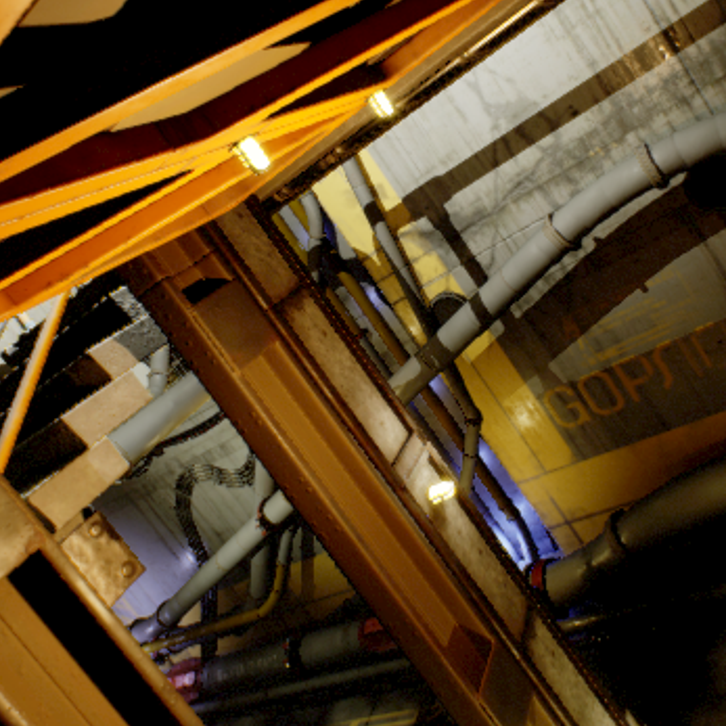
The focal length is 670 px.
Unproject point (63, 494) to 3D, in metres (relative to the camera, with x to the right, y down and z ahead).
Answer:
(-1.59, 0.67, 4.00)

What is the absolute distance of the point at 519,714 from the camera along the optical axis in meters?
4.70

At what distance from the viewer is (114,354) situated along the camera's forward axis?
177 inches

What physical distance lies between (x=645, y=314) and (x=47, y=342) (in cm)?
839

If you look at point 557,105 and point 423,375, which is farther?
point 423,375

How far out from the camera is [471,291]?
11.0m

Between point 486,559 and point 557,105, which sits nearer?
point 486,559

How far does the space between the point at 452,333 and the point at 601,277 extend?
2.45 meters

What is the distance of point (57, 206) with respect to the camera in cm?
165

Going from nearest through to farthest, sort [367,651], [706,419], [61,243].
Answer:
[61,243], [706,419], [367,651]

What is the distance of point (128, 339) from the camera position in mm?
4603

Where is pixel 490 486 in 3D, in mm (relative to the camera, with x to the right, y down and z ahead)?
(2442, 2237, 12897)

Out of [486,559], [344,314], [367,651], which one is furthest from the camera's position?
[367,651]

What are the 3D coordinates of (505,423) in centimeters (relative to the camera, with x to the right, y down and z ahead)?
(256, 103, 1201)

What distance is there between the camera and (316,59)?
2.02 metres

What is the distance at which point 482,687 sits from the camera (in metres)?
4.54

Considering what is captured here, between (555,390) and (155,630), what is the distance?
11.7 metres

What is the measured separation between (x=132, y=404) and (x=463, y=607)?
2.53 meters

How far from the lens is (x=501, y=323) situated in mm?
11042

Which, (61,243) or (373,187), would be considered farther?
(373,187)

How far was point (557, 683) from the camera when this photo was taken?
5288 mm

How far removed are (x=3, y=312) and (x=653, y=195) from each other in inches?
340

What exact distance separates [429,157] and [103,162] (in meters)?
9.08
